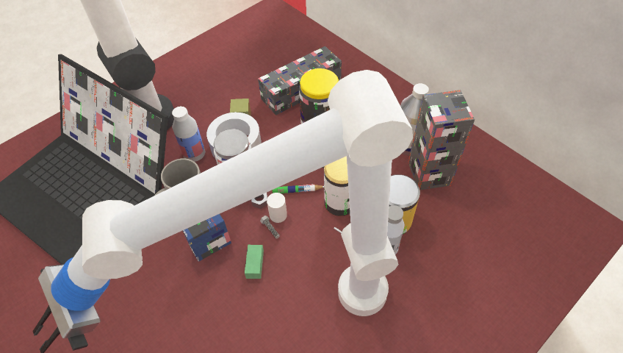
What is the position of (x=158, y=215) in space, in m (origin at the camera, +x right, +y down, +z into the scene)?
(-0.175, 0.044, 0.561)

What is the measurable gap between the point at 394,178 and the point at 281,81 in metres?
0.384

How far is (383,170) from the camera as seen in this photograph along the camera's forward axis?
548mm

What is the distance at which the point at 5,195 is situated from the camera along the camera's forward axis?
1.029 metres

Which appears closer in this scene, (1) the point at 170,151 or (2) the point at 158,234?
(2) the point at 158,234

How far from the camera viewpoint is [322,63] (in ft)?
3.814

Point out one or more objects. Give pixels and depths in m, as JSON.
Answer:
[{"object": "nut", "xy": [260, 203], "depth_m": 0.996}, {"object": "box", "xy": [289, 76], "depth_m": 1.138}, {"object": "bolt", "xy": [269, 226], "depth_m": 0.971}, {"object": "laptop", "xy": [86, 161], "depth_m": 1.076}]

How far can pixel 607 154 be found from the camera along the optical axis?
1.070 meters

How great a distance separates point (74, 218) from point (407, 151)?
0.708 m

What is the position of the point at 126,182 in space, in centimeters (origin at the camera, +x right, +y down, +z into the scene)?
(-39.3, 1.2, 104.2)

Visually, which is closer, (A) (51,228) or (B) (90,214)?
(B) (90,214)

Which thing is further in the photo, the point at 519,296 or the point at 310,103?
the point at 310,103

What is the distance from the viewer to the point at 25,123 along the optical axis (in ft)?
6.694

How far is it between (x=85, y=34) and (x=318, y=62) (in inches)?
66.94

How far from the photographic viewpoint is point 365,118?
0.468 m

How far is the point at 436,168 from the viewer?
3.179 ft

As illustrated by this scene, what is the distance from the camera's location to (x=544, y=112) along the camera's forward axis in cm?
113.4

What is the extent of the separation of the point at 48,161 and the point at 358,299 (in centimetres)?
74.3
